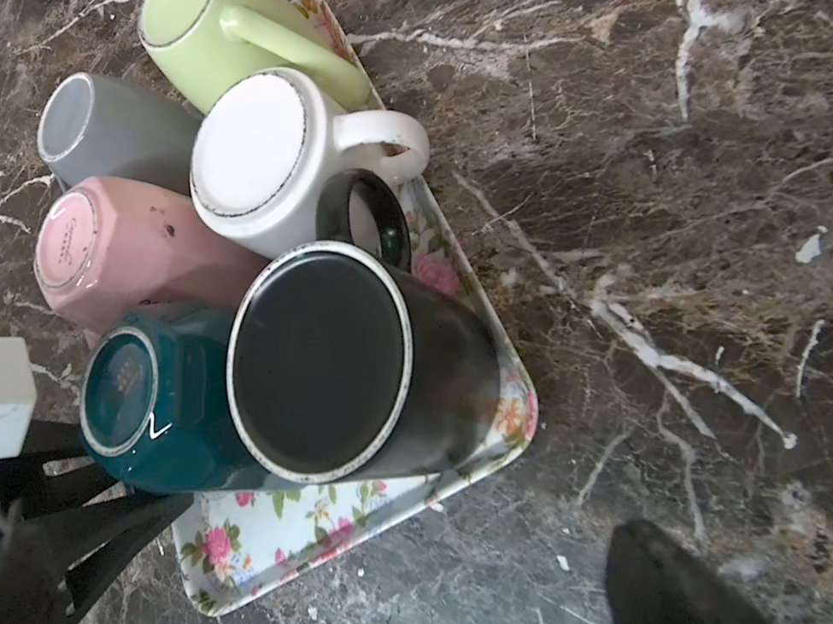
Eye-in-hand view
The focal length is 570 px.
Query: Which side of the pink mug @ (x=119, y=251), left or right from the camera's view, is nearer to the black mug @ (x=319, y=362) for a hand to reach in?
Result: Right
Query: Scanning the photo from the right edge inward, does the black mug @ (x=319, y=362) show up earlier than the pink mug @ (x=119, y=251)?
Result: Yes
